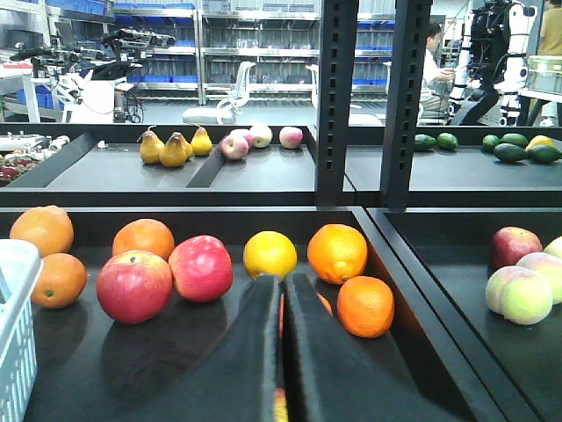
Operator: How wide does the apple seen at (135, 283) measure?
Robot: 95 mm
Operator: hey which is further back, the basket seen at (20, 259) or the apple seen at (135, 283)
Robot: the apple
